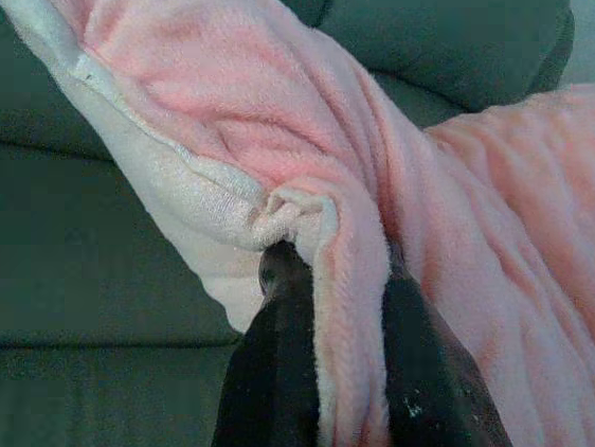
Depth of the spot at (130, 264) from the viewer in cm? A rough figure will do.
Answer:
roughly 49 centimeters
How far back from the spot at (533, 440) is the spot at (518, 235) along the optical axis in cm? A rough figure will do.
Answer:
roughly 4 centimeters
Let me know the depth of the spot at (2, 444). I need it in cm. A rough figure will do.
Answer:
roughly 34 centimeters
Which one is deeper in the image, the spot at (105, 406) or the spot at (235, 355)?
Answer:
the spot at (105, 406)
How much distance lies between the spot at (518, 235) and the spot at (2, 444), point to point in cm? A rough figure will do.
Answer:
roughly 40 centimeters
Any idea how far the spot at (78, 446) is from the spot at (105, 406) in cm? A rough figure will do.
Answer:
roughly 4 centimeters
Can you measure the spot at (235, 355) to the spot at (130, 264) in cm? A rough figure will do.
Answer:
roughly 46 centimeters
